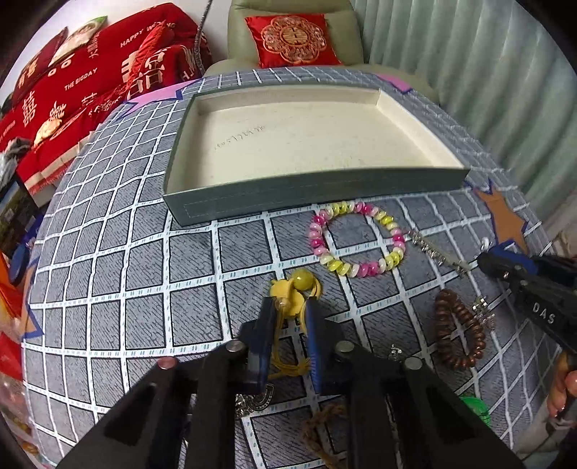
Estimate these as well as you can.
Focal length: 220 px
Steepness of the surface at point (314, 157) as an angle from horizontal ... 1 degree
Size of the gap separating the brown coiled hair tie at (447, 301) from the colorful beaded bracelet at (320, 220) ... 3.7cm
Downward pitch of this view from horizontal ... 56 degrees
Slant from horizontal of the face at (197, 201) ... 90 degrees
